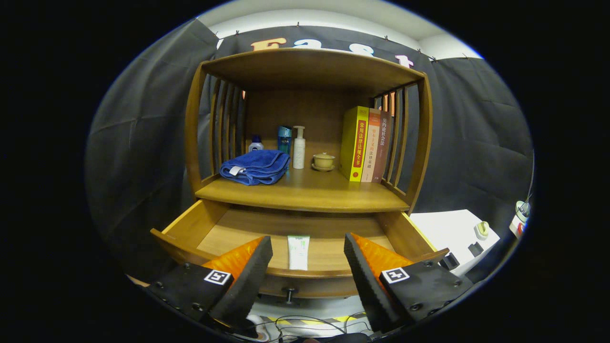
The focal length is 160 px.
what depth is the point at column 259, row 222 at
(in cm) Answer in JSON.
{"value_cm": 42.9}
what depth is the point at column 257, row 171 at
(in cm) Answer in JSON.
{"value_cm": 40.6}
what depth is the point at column 403, row 109 at
(in cm) Answer in JSON.
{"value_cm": 36.0}
